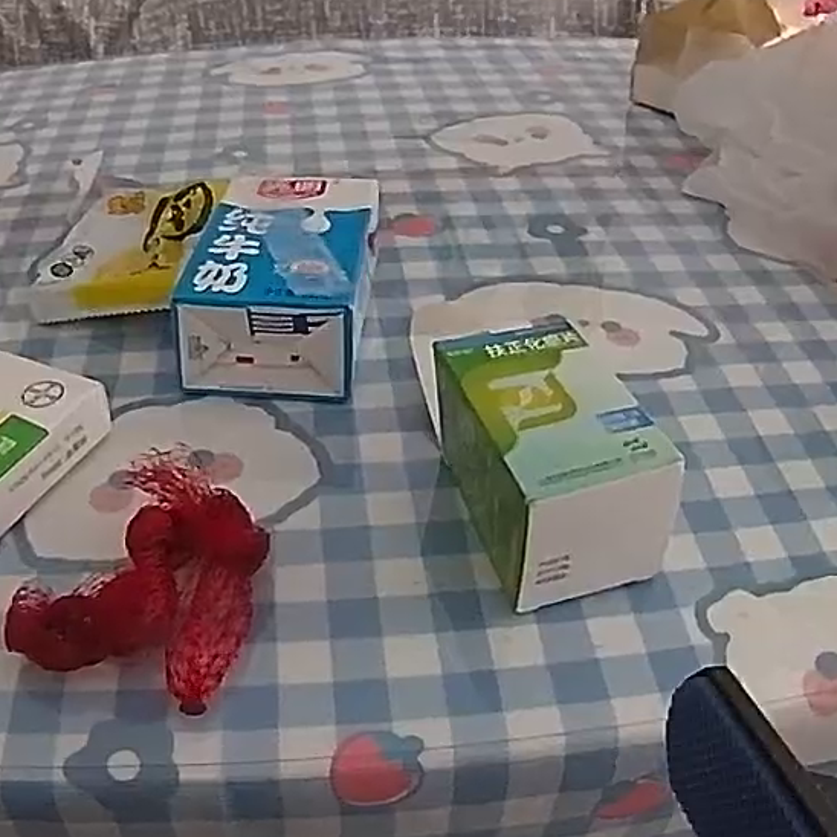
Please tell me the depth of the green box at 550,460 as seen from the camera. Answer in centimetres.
24.4 centimetres
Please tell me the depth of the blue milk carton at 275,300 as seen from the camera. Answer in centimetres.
32.0 centimetres
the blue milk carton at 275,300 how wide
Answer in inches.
2.7 inches
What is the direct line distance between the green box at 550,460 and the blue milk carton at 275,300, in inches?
4.7 inches
